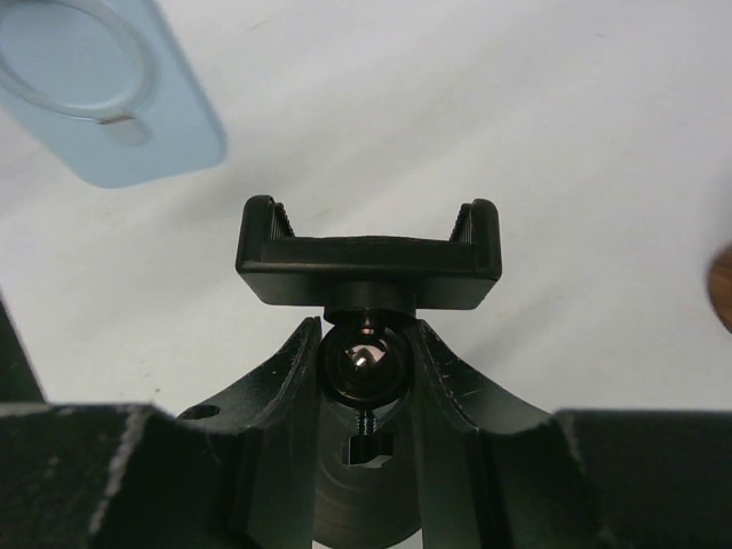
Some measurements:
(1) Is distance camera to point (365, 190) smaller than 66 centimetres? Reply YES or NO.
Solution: YES
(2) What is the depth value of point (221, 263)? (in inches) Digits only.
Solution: 13.5
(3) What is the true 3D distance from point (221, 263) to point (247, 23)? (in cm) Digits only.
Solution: 27.6
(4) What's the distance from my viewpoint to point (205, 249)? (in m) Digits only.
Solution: 0.348
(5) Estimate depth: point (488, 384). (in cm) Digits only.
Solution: 9.0
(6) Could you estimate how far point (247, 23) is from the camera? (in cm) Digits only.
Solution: 45.6
